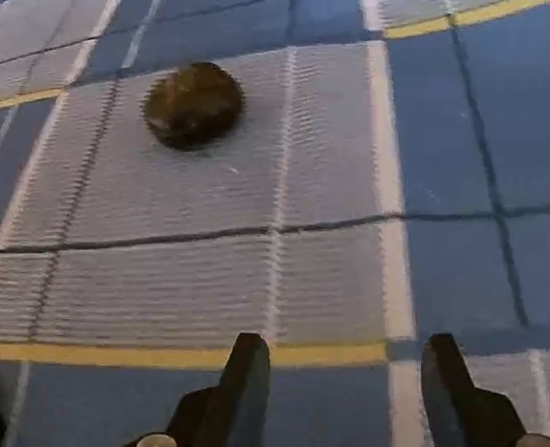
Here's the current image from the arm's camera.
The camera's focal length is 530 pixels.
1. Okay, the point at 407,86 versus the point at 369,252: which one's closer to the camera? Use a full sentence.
Comparing the point at 407,86 and the point at 369,252, the smaller distance from the camera belongs to the point at 369,252.
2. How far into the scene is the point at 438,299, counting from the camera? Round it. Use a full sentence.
The range from the camera to the point at 438,299 is 15 cm.
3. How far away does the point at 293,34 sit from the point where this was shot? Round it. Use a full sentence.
The distance from the camera to the point at 293,34 is 25 cm.
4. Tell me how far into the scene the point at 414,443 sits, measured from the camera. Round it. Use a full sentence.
The point at 414,443 appears at a camera distance of 13 cm.
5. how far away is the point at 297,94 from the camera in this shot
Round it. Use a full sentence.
The camera is separated from the point at 297,94 by 22 cm.
